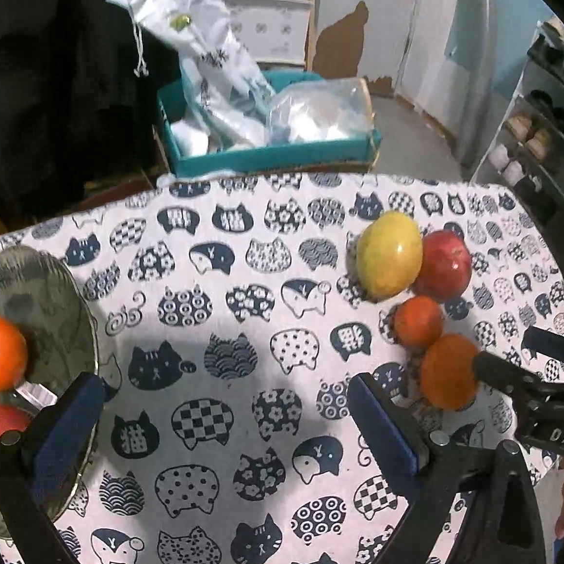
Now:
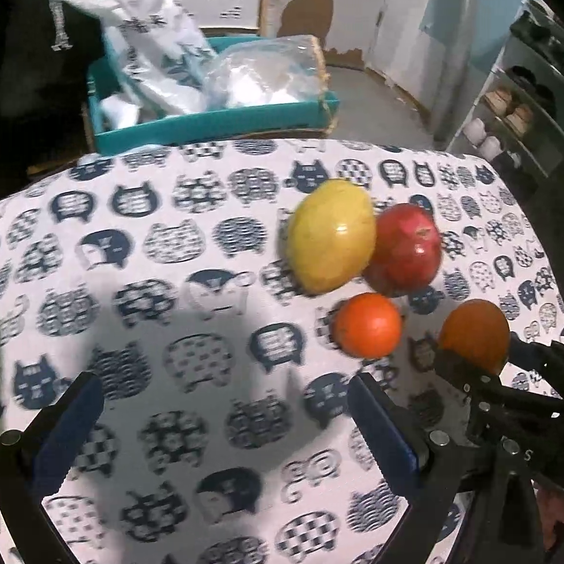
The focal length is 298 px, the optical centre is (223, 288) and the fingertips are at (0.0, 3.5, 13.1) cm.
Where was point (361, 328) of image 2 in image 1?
[414, 325]
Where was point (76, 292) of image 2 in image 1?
[192, 291]
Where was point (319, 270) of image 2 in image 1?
[383, 281]
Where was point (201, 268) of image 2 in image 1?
[291, 277]
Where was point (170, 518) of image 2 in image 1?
[272, 480]
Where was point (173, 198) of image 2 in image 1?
[264, 220]
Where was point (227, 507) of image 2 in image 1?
[316, 469]
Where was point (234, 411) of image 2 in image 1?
[321, 390]
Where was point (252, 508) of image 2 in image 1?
[335, 470]
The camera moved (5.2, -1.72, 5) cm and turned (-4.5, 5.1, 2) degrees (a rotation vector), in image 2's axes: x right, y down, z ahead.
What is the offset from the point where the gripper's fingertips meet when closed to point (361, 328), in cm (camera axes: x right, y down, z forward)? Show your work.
In image 1: (414, 325)
Lens distortion: too large to triangulate
Depth by eye ≈ 17.1 cm
Right of the camera ≈ 8.6 cm
Down from the camera ≈ 2.5 cm
Offset = (right, down, depth) - fingertips = (8.6, 2.5, 17.1) - (0.0, 3.5, 13.1) = (8.6, -1.0, 4.0) cm
Would the fingertips close on that exact spot? no
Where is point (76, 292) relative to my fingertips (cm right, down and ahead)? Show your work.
In image 1: (192, 291)
Lens distortion: too large to triangulate
Depth by eye ≈ 18.1 cm
Right of the camera ≈ -9.8 cm
Down from the camera ≈ 0.3 cm
Offset = (right, down, depth) - fingertips = (-9.8, 0.3, 18.1) - (0.0, 3.5, 13.1) = (-9.8, -3.2, 5.0) cm
Would the fingertips close on that exact spot? no
